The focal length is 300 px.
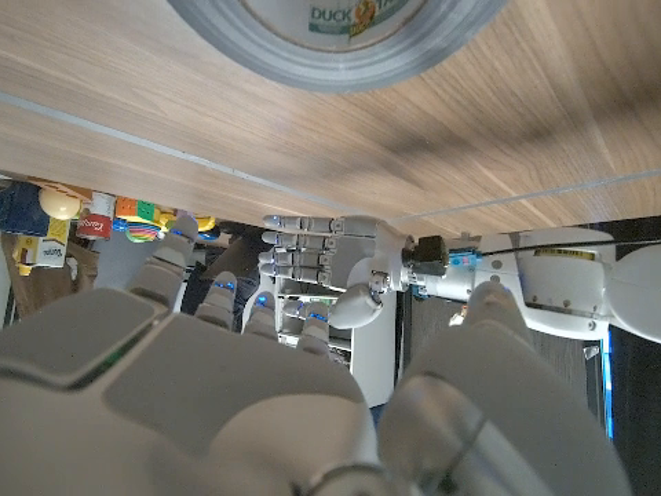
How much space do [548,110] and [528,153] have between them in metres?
0.076

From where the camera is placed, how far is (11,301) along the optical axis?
1.497 m

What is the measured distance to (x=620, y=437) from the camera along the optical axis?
1.389 metres

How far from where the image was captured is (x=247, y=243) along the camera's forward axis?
3.256 feet

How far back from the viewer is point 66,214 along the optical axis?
2.238 ft

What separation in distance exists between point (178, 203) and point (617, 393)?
194.0 centimetres

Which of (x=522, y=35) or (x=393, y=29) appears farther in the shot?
(x=522, y=35)

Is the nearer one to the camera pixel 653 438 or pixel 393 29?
pixel 393 29

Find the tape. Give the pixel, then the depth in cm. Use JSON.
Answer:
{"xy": [338, 39], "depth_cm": 14.7}

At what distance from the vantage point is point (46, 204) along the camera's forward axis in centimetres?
65.8

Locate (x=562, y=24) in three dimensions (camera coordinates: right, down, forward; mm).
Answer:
(137, -122, 186)

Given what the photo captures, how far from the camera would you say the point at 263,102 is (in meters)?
0.272

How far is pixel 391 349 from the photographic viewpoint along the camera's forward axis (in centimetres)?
219.0

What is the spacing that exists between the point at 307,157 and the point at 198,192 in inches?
9.46

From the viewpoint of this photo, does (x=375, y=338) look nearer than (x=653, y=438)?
No

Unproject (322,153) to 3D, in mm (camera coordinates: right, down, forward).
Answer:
(-9, -101, 358)

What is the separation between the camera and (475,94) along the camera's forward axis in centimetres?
24.8

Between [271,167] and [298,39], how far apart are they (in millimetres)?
266
